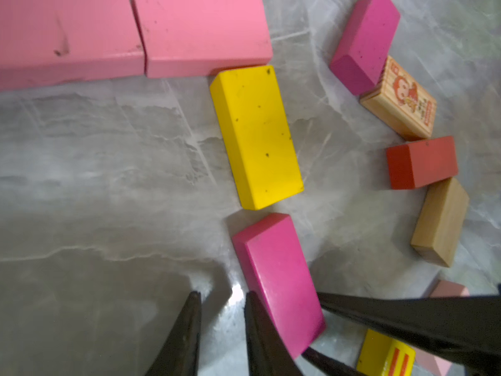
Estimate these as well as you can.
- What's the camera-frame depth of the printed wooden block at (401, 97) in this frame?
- 14.1 centimetres.
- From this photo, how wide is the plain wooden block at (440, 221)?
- 3.3 centimetres.
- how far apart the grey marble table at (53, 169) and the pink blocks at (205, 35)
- 8.0 centimetres.
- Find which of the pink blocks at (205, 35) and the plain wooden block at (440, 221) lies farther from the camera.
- The plain wooden block.
